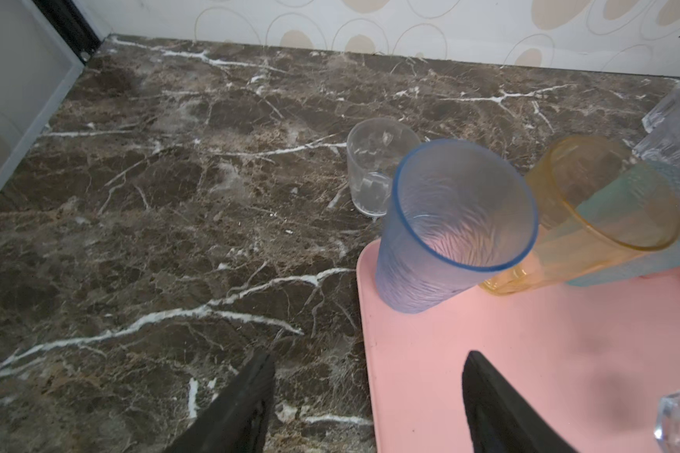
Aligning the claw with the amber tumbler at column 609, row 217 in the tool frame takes 18.4 centimetres to the right and 0.1 centimetres up.
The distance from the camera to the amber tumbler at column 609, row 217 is 19.7 centimetres.
